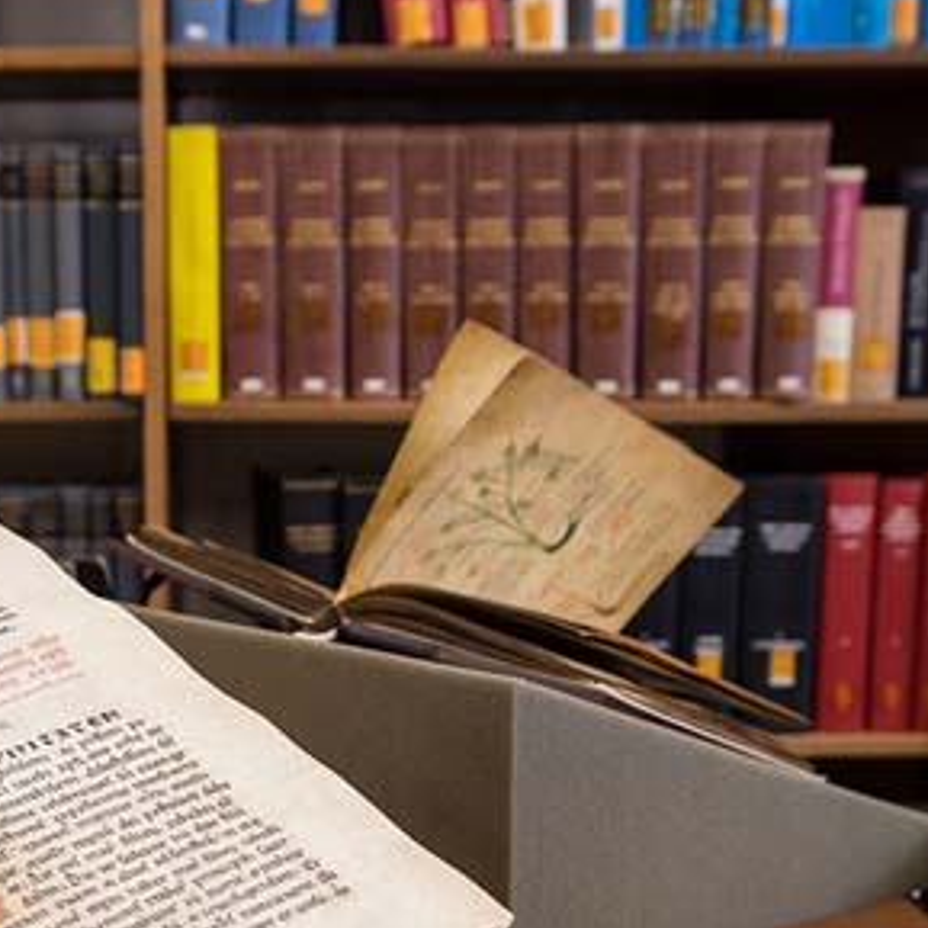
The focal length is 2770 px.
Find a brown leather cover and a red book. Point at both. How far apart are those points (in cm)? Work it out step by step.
Brown leather cover: pixel (791, 261), depth ≈ 283.2 cm
Red book: pixel (846, 602), depth ≈ 292.9 cm
Difference across the image ≈ 35.0 cm
Depth difference = 292.9 - 283.2 = 9.7 cm
Distance = √(difference across the image² + depth difference²) = √(35.0² + 9.7²) = 36.3 cm
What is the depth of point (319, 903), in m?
1.38
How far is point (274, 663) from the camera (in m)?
1.62
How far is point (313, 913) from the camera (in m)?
1.37
